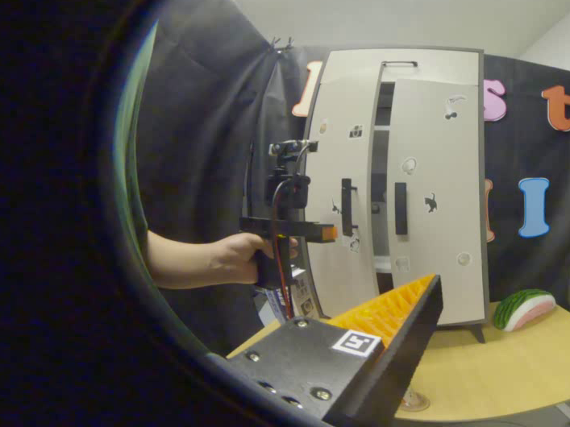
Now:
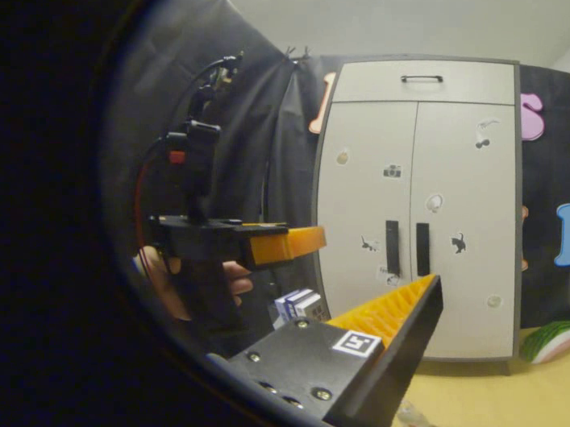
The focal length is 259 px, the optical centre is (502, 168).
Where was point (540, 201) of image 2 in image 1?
[503, 176]
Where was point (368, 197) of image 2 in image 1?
[349, 166]
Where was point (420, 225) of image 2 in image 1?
[398, 185]
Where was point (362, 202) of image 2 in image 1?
[346, 171]
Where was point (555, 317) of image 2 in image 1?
[523, 286]
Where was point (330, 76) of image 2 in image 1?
[313, 63]
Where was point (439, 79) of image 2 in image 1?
[414, 64]
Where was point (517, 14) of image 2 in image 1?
[485, 7]
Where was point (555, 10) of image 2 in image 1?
[522, 4]
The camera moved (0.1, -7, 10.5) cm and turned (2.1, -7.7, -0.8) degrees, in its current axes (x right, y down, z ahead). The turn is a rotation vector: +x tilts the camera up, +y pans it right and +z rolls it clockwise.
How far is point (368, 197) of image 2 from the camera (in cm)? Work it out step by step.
Same point in image 1: (349, 166)
Lens distortion: too large to triangulate
Depth by eye: about 57.4 cm
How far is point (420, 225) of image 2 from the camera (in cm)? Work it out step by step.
Same point in image 1: (398, 185)
Lens distortion: too large to triangulate
Depth by eye: about 58.3 cm
